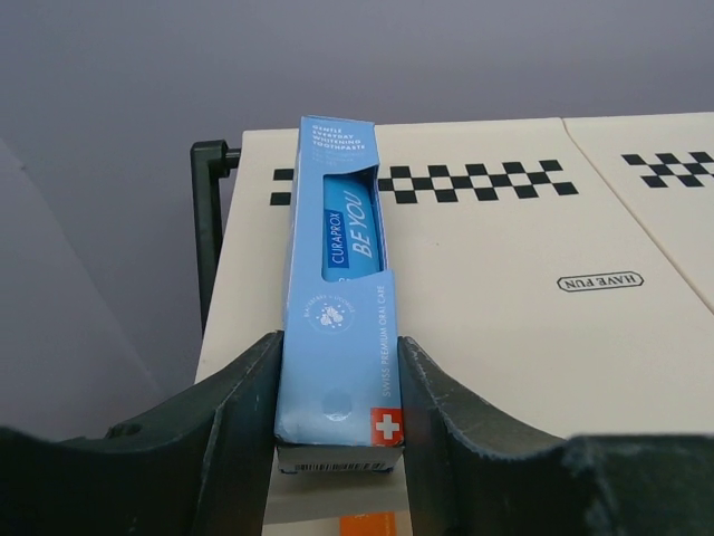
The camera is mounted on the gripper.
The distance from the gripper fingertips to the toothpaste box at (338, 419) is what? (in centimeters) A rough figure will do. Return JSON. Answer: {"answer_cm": 3}
